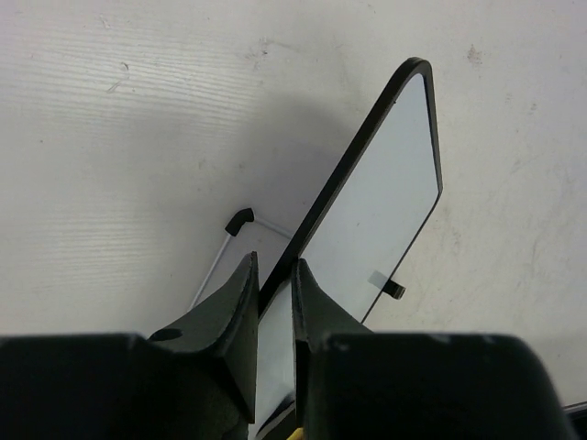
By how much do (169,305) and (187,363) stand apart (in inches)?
10.47

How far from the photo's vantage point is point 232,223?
0.943 ft

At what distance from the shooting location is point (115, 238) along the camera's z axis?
263mm

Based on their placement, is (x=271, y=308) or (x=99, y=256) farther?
(x=99, y=256)

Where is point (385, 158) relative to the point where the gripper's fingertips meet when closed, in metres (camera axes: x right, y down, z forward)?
(0.049, -0.048, 0.020)

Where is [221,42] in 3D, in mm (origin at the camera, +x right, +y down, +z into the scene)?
(-49, -127, 251)

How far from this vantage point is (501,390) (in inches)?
1.20

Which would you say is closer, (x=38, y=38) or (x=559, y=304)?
(x=38, y=38)

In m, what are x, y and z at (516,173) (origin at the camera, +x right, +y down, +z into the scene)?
(0.236, -0.053, 0.375)

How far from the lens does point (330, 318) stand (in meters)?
0.084

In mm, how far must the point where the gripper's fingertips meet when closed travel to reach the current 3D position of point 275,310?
20

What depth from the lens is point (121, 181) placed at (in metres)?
0.254

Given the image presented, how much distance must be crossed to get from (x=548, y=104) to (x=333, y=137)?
24.2cm

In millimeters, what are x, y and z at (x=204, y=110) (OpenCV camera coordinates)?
(-62, -82, 259)

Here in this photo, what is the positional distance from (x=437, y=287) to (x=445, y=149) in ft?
0.473

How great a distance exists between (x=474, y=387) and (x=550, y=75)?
17.12 inches

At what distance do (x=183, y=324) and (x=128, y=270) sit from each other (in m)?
0.216

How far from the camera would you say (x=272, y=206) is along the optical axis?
0.296 meters

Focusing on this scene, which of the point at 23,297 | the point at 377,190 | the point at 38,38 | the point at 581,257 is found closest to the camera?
the point at 377,190

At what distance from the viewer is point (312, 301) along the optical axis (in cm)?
9.6

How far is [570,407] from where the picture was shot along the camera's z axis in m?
0.532

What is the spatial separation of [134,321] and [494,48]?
15.43 inches

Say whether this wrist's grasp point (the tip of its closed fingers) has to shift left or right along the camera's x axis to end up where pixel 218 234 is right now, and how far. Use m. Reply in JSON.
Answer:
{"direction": "left", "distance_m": 0.053}

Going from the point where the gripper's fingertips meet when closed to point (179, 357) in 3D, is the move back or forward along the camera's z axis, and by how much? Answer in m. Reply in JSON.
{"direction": "back", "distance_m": 0.107}

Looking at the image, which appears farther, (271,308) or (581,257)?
(581,257)

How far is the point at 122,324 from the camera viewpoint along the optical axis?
0.282 meters

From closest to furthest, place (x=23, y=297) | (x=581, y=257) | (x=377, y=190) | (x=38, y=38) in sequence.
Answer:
1. (x=377, y=190)
2. (x=38, y=38)
3. (x=23, y=297)
4. (x=581, y=257)
